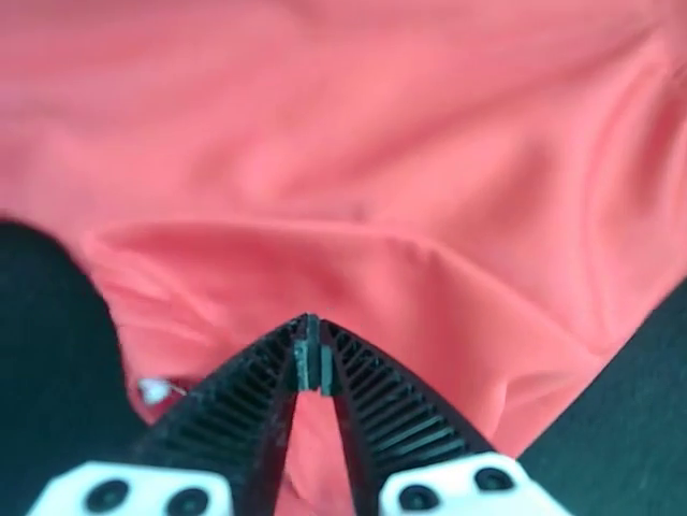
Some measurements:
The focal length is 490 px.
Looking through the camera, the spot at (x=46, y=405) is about 6 in away.
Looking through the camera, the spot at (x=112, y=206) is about 5 in away.
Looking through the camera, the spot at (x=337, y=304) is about 5 in away.
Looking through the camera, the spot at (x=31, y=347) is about 6 in away.
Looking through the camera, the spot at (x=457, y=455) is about 3 in away.
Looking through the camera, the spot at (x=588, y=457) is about 6 in away.
